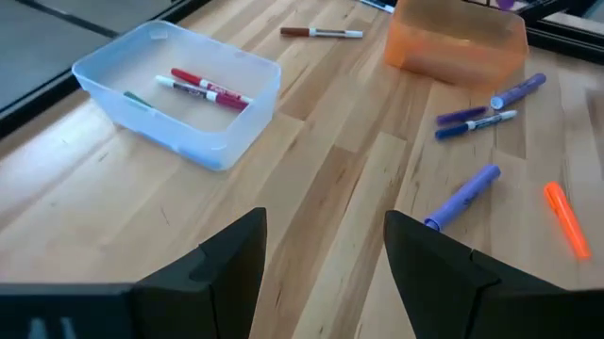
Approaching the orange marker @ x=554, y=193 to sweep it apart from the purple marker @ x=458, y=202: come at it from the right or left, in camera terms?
left
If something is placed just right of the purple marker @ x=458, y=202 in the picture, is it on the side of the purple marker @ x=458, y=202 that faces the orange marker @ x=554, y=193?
yes
